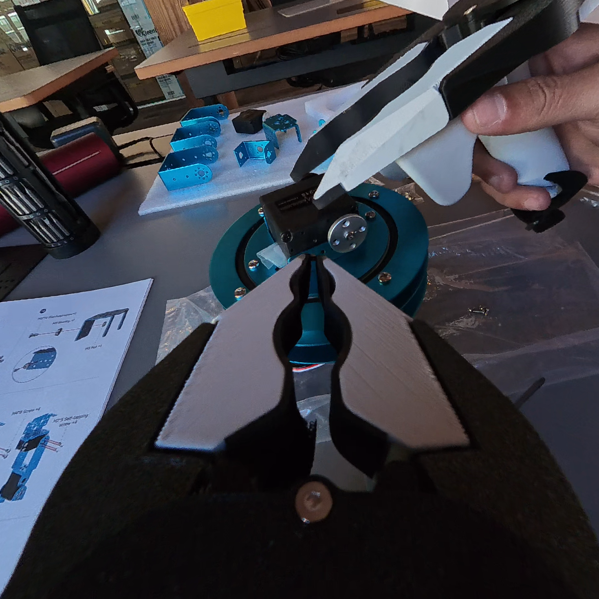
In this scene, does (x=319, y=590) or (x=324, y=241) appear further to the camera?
(x=324, y=241)

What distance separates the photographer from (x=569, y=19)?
0.361 ft

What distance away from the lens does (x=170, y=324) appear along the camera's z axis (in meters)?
0.271

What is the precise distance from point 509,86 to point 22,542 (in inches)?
13.01

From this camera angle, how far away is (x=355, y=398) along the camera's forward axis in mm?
73

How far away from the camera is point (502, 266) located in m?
0.228

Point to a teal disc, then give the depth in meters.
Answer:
(401, 224), 0.171 meters

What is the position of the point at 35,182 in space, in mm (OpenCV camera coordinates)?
(-256, -116, 334)

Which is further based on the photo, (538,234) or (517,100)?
(538,234)

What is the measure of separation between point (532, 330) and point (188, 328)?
0.239 m

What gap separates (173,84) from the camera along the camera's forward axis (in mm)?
3680

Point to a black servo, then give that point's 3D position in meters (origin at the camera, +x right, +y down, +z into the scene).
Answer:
[304, 222], at (0.003, -0.036, 0.151)

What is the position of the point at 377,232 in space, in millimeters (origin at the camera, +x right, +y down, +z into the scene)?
(42, -36, 170)

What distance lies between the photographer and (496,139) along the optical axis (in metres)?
0.169

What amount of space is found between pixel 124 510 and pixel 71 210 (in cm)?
40.2

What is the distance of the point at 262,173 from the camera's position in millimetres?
403

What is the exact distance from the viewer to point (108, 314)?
0.981 ft

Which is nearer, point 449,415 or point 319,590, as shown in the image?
point 319,590

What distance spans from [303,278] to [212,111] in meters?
0.560
